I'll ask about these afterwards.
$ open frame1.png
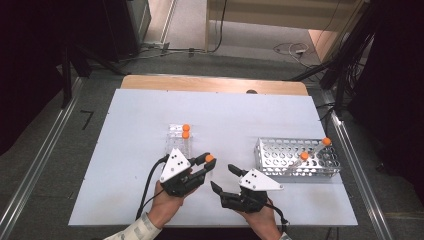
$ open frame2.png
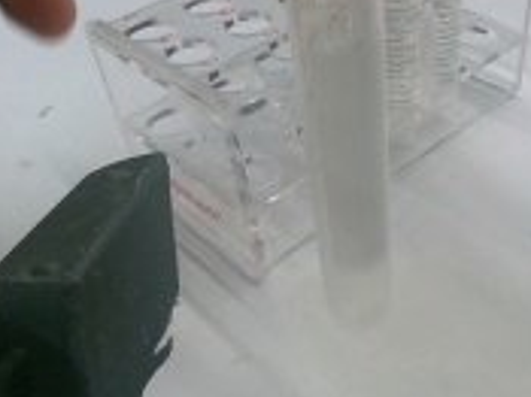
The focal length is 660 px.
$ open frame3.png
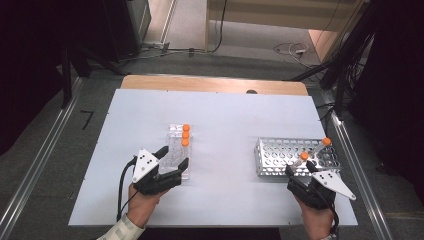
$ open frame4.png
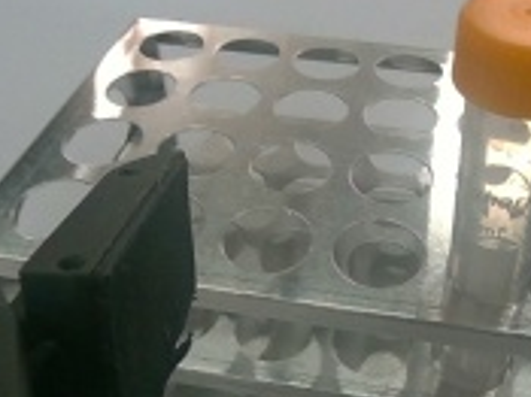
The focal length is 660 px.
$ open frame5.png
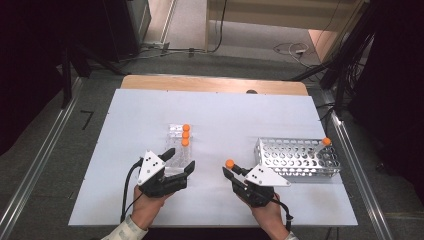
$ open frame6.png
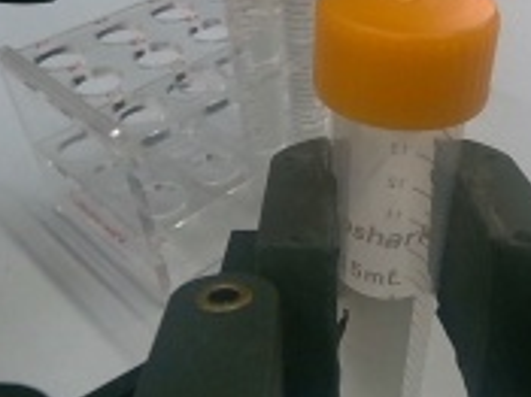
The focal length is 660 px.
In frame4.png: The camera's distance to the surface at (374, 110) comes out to 6.8 inches.
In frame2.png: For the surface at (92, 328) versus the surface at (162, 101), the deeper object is the surface at (162, 101).
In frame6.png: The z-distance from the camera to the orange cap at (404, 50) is 2.4 inches.
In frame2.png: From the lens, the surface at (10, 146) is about 12.5 inches away.
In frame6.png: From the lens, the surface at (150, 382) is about 2.3 inches away.
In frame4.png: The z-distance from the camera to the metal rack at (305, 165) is 6.1 inches.
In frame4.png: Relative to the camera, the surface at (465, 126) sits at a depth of 4.0 inches.
